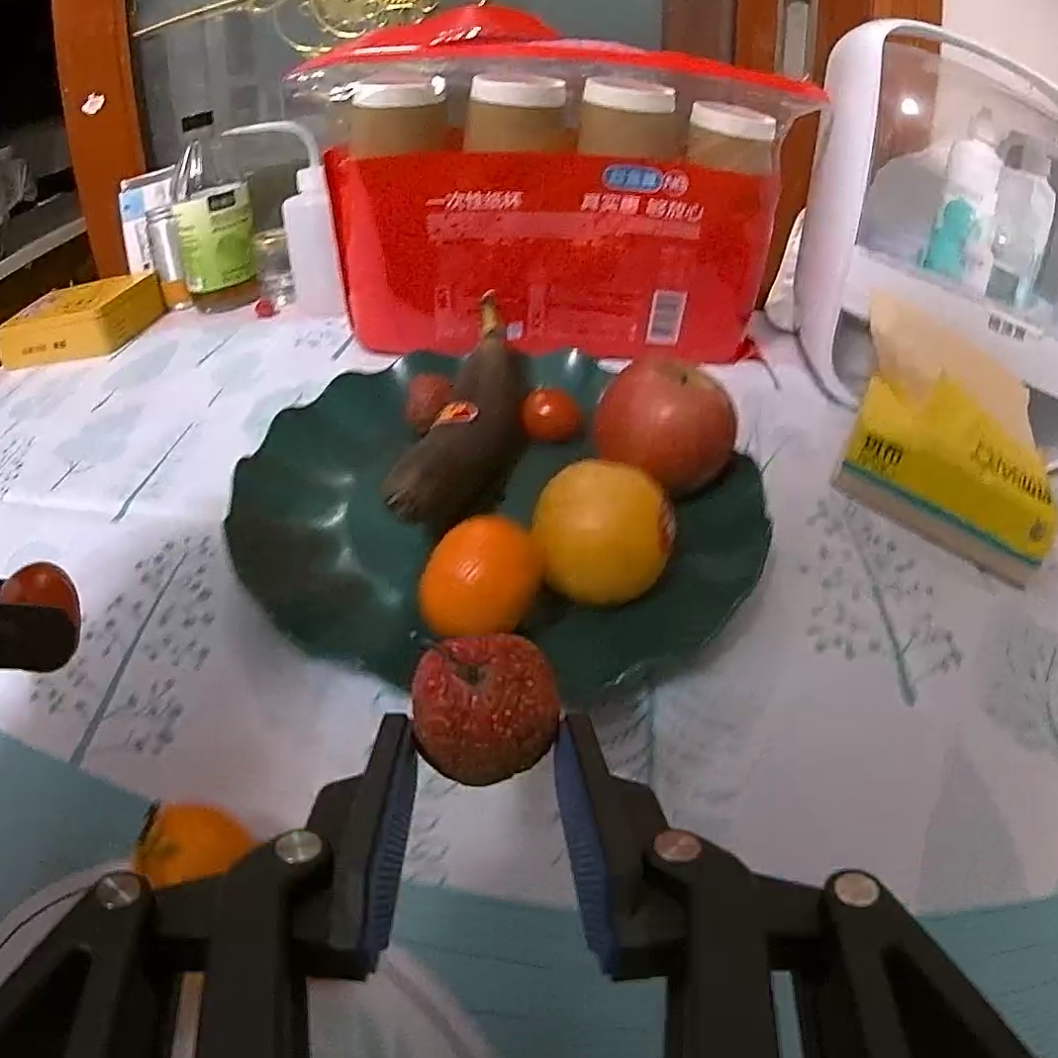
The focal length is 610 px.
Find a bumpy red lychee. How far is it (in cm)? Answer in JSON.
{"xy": [484, 705], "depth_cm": 11.5}
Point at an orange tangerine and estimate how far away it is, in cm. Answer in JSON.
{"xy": [479, 574], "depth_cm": 19.7}
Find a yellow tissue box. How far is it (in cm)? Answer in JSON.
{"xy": [953, 477], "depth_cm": 24.0}
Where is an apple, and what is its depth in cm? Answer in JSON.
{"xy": [666, 427], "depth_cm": 24.3}
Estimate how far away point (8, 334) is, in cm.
44.4
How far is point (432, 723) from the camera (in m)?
0.116
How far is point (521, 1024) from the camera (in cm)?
13.3
